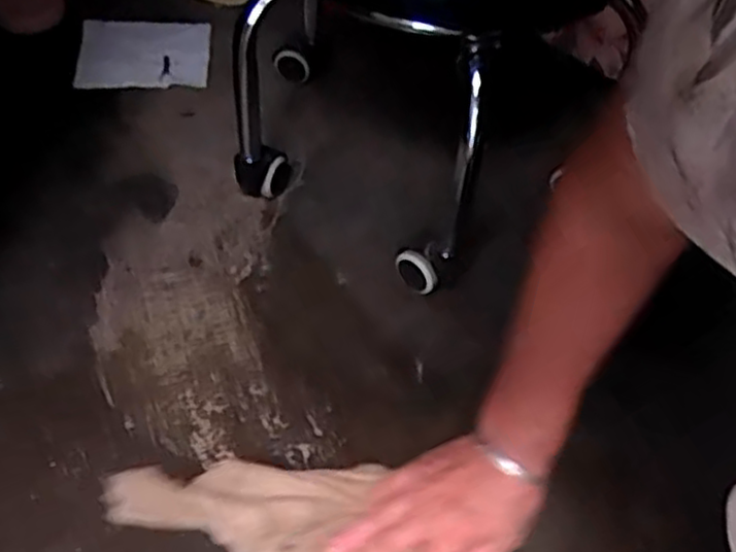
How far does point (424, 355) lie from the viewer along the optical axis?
0.692m

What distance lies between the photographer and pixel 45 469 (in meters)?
0.583

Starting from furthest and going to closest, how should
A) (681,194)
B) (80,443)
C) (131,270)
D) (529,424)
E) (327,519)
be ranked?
(131,270)
(80,443)
(327,519)
(529,424)
(681,194)

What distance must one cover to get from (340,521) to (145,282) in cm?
30.9

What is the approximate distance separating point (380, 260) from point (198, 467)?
274 millimetres

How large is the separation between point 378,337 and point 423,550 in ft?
0.787

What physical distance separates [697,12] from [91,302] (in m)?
0.616

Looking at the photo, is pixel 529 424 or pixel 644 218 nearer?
pixel 644 218

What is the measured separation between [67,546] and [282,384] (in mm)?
206

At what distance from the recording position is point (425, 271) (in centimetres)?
68.8

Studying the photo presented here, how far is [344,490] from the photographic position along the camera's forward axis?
1.832 feet

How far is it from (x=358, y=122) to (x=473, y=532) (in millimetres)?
537

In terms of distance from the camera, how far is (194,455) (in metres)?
0.596

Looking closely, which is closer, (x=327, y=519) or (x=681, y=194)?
(x=681, y=194)

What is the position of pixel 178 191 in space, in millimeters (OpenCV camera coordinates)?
(-200, -88, 798)

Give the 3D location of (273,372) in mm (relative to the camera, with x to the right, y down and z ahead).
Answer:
(-82, 85, 650)

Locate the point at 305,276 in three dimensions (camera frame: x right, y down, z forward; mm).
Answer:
(-60, 2, 722)

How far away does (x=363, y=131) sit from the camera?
88.8cm

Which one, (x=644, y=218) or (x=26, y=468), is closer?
(x=644, y=218)

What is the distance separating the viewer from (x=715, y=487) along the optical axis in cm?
56.8

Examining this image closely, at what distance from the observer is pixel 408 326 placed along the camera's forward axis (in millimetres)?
716

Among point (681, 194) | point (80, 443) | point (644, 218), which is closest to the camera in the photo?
point (681, 194)

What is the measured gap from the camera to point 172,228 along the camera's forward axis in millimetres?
766
